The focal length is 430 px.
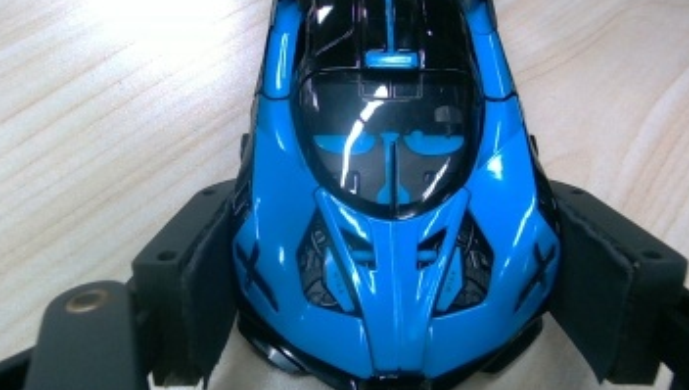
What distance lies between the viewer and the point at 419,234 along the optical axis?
0.08m

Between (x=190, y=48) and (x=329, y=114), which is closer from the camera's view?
(x=329, y=114)

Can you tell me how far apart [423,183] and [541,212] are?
0.02 metres

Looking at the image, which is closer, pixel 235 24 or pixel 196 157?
pixel 196 157

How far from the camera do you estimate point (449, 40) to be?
0.09 meters

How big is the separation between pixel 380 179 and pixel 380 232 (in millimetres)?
10

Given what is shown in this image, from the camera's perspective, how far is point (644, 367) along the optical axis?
0.215 feet

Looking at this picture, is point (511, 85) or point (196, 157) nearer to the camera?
point (511, 85)

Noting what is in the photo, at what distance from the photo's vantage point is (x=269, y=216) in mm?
79

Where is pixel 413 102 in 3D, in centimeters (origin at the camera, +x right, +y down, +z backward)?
(1.4, -1.9, -8.5)

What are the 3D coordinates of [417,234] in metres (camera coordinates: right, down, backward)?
(0.013, 0.007, -0.078)

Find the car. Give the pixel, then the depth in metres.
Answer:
(386,142), 0.084 metres

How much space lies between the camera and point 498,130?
8.8cm

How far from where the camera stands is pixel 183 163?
12.2cm

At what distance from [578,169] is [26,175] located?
0.516 ft

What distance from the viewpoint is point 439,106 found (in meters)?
0.09

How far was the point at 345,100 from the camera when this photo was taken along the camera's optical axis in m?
0.09

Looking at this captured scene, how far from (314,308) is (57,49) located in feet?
0.44
